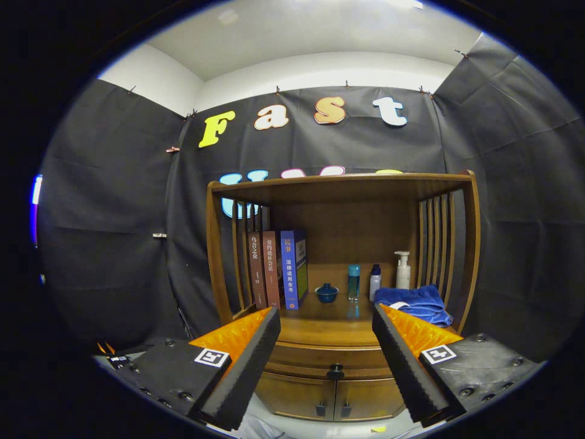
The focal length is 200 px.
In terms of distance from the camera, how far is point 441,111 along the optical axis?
79.6 centimetres

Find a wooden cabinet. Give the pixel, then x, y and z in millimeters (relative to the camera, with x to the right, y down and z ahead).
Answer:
(339,341), at (89, 303, 346)

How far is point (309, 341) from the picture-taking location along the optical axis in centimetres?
35.8

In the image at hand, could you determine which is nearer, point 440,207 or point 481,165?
point 440,207

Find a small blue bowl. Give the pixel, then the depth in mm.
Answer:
[326, 292], 561 mm

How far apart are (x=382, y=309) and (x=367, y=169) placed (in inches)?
37.13

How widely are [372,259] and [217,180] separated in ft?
3.323

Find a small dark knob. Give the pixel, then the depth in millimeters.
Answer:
[335, 371], 321 millimeters

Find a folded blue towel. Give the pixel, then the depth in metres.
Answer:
(415, 303), 0.356 metres

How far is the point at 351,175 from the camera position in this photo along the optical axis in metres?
0.335

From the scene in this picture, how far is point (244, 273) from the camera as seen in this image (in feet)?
1.866

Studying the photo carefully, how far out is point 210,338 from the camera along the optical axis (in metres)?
0.084

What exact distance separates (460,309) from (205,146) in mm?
1579

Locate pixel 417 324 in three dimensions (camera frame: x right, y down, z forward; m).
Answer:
(0.070, 0.071, 0.084)

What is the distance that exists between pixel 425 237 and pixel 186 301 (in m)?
1.482

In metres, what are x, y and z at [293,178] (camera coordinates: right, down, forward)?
(0.000, -0.086, 0.363)

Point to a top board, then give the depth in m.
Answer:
[345,183], 0.363 m

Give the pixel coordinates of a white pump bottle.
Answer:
(403,270)

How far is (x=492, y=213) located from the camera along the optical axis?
1.787ft

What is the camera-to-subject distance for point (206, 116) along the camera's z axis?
1247mm

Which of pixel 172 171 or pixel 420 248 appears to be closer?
pixel 420 248

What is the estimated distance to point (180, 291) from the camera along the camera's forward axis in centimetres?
115.9

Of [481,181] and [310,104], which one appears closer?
[481,181]
